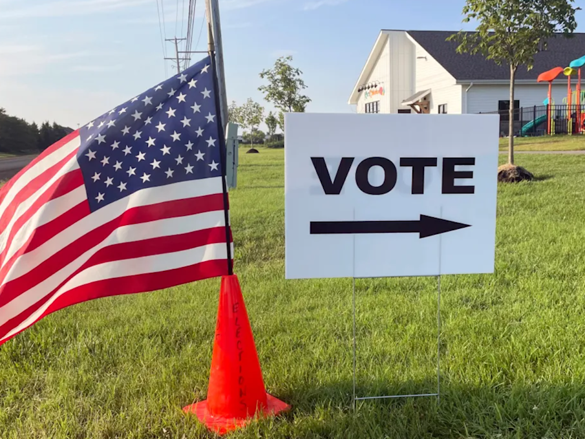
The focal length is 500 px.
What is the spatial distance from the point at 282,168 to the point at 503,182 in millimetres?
10241

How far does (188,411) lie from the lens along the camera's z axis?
8.94 ft

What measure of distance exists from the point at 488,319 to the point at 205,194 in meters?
2.38

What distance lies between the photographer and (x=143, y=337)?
372 cm

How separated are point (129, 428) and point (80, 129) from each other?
1627 mm

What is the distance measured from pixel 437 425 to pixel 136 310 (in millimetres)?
2734

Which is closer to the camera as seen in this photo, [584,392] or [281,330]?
[584,392]

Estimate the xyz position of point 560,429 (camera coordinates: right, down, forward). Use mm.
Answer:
(1294, 1014, 2460)

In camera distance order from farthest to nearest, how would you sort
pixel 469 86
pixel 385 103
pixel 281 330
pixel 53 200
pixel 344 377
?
pixel 385 103 → pixel 469 86 → pixel 281 330 → pixel 344 377 → pixel 53 200

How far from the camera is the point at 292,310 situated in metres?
4.21

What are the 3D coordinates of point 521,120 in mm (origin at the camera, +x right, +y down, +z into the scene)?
(13022, -5616, 28908)

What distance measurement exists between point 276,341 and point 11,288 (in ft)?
5.70

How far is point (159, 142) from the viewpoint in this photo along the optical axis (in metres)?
2.63

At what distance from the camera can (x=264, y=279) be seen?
17.0 ft

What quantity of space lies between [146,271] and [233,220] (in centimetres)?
590

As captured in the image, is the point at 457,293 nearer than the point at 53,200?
No

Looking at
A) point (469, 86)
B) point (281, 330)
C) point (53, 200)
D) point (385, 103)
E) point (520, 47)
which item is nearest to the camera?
point (53, 200)

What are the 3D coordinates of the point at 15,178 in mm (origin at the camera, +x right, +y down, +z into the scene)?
(-1596, -234, 2871)

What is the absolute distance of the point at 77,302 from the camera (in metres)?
2.54

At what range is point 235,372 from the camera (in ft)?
8.82

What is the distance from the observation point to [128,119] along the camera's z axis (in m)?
2.64

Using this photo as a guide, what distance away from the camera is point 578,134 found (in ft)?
80.1

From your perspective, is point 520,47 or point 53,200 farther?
point 520,47
